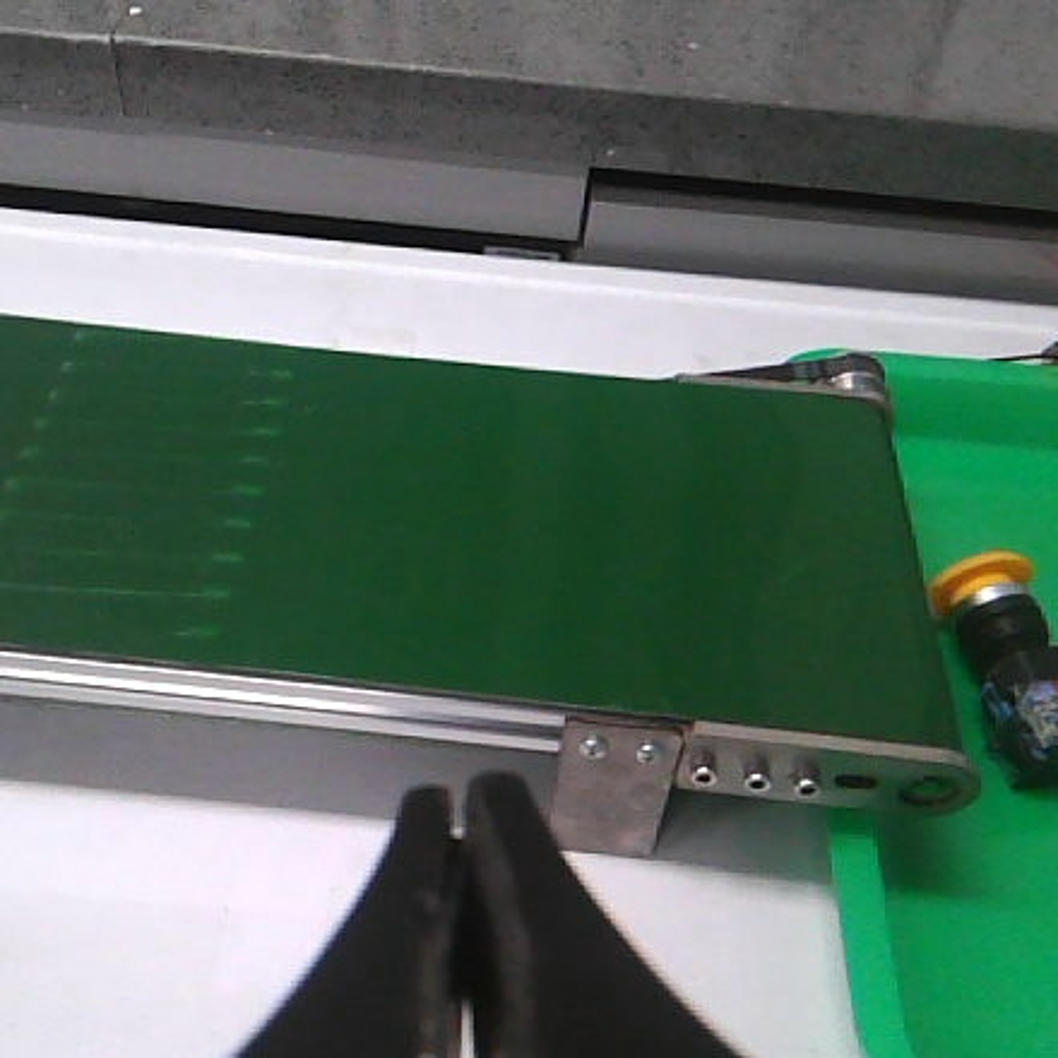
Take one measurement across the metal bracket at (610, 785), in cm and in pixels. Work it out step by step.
Actual size ≈ 3.2 cm
Edges: (559, 780), (669, 791)
Size in pixels = sqrt((669 - 559)^2 + (791 - 780)^2) = 111 px
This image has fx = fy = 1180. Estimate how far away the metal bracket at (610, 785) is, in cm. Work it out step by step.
Distance = focal length * actual size / size in pixels = 1180 * 3.2 / 111 = 34.0 cm
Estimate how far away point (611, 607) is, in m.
0.35
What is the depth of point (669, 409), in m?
0.41
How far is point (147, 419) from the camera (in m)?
0.40
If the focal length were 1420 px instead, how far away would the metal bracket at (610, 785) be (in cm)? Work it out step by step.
Distance = focal length * actual size / size in pixels = 1420 * 3.2 / 111 = 40.9 cm
